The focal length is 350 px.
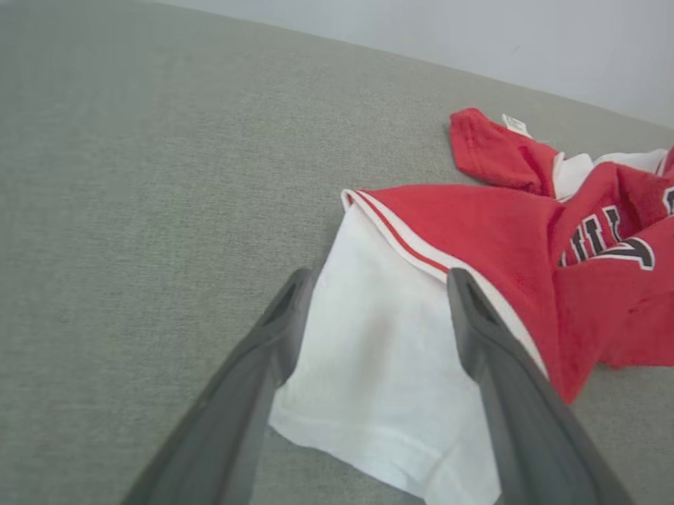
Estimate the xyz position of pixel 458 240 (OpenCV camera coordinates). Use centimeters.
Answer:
(5.8, -0.6, 15.9)

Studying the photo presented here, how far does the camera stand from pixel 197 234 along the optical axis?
18.7 cm

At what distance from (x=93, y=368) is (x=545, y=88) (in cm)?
72.2

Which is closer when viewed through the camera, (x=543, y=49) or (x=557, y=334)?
(x=557, y=334)

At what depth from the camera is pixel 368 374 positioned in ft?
0.477

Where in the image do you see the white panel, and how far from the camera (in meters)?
(376,365), 0.145 meters

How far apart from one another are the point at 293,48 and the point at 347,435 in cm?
33.0

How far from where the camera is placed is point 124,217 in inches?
7.33

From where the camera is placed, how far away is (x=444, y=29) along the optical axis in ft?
1.656

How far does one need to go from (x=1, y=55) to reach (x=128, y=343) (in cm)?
26.6

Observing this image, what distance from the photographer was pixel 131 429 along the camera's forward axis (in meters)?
0.146

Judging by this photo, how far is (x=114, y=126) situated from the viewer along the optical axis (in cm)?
22.2

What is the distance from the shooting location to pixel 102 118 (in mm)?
225

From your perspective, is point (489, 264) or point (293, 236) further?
point (293, 236)

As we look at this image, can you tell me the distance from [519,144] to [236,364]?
10.32 inches

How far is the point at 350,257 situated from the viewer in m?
0.158

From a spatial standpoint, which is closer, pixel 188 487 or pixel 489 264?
pixel 188 487

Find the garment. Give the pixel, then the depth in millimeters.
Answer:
(510, 239), 157 millimeters

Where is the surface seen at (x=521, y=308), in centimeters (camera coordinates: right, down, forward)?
(7.9, 2.4, 14.0)
